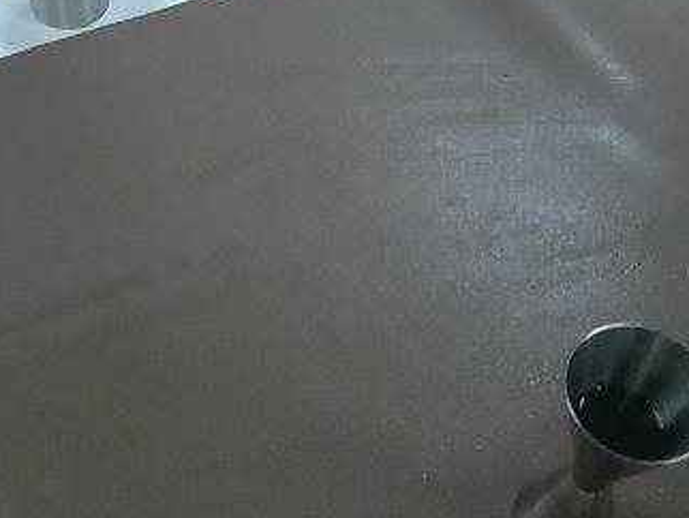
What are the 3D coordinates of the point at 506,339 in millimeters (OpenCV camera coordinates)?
(73, 36, 459)

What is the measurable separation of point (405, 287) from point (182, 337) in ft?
0.35

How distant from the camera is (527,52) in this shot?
56.7 cm

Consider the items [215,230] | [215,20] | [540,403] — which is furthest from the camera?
[215,20]

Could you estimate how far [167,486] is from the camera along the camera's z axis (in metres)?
0.41

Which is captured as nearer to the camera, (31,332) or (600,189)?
(31,332)

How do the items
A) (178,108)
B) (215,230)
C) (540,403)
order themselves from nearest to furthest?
(540,403) → (215,230) → (178,108)

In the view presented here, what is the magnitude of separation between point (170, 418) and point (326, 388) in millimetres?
68

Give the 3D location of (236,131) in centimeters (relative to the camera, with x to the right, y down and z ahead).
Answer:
(-5.7, -6.8, 52.3)

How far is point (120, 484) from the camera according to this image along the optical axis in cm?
41.2

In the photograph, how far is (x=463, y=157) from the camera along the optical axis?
20.47 inches

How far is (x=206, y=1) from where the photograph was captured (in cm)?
57.9

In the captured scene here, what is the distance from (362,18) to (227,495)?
0.968 feet

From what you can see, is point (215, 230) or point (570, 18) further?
point (570, 18)

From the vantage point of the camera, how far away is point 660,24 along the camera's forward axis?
1.921 feet

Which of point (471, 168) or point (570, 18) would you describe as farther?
point (570, 18)

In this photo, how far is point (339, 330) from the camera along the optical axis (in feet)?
1.50

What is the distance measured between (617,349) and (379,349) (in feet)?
0.47

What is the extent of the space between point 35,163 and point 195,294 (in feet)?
0.39

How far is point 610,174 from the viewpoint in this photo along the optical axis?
51.8 cm

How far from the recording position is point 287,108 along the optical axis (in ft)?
1.75

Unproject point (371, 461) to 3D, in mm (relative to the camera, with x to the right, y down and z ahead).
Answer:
(11, 84, 422)

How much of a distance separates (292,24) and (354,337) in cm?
20.9
